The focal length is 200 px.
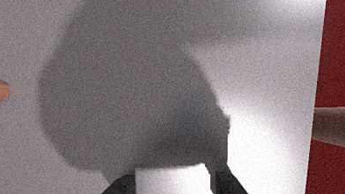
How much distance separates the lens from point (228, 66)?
133 millimetres

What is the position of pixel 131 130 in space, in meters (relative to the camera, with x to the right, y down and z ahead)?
(-0.027, 0.024, 0.137)

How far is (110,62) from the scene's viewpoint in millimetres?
142

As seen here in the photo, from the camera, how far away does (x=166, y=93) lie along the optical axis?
0.136 m

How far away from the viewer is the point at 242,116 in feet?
0.425

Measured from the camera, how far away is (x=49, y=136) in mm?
142

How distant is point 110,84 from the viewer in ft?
0.461

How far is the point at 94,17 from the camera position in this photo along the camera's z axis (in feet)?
0.475

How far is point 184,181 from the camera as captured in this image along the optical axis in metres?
0.131

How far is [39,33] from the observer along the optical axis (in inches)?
5.83
